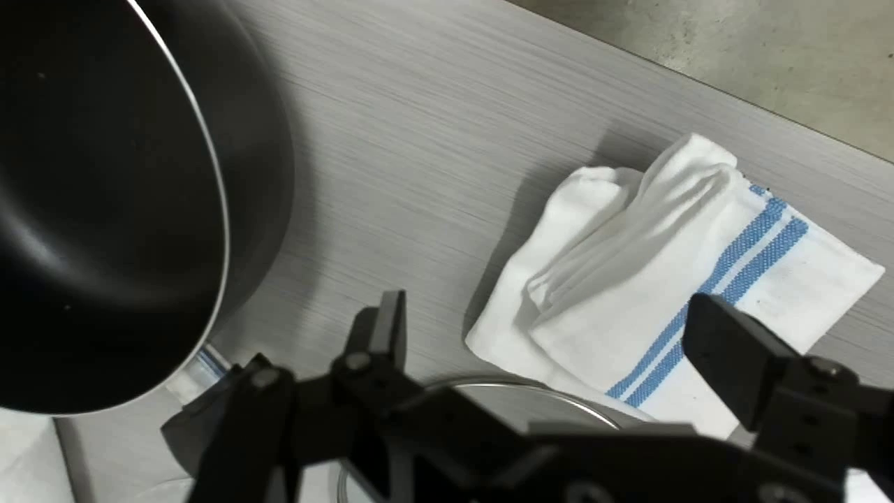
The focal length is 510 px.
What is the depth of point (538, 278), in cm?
30.7
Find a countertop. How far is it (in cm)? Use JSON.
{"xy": [392, 140], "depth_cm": 29.3}
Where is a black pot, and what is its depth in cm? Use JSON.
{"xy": [140, 210], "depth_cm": 32.9}
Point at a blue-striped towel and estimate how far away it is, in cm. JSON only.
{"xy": [649, 294], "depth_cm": 27.9}
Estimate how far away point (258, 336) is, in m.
0.36
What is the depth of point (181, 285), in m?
0.34
